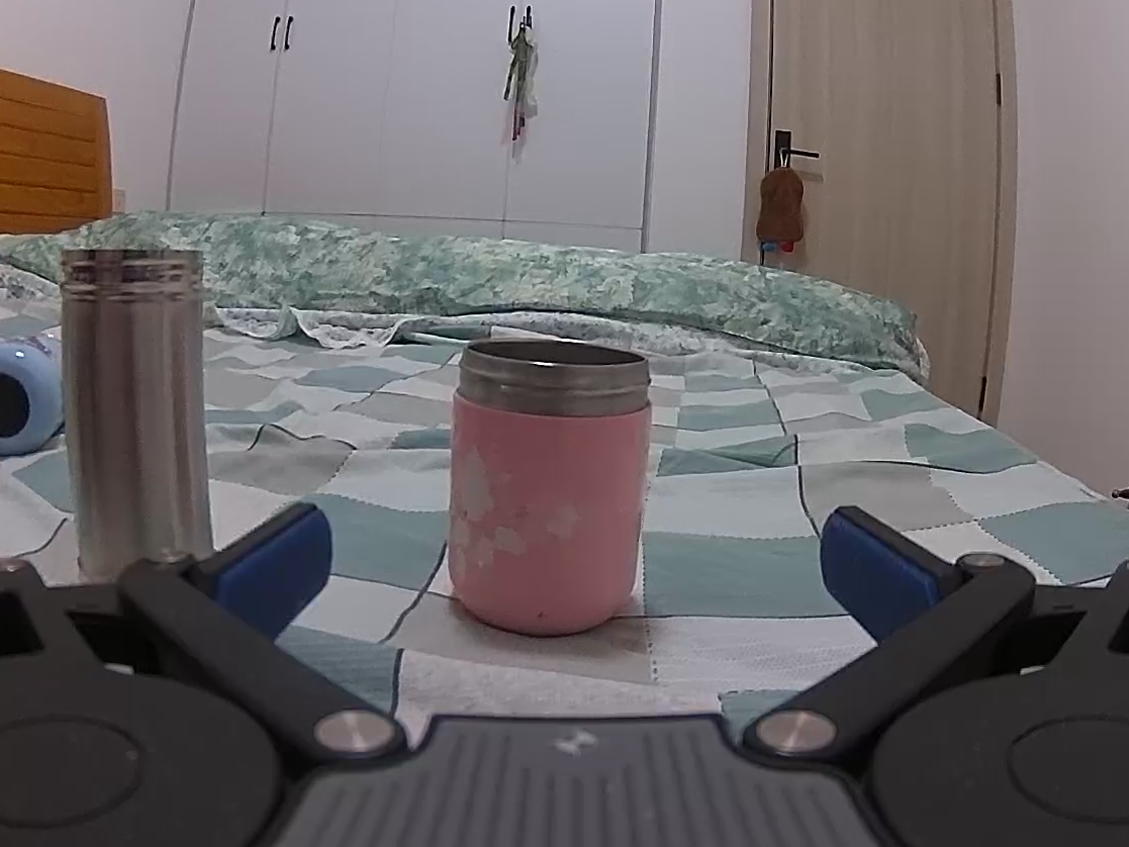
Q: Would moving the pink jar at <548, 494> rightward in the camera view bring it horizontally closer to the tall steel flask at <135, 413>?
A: no
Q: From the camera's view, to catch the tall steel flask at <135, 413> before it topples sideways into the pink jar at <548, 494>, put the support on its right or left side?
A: right
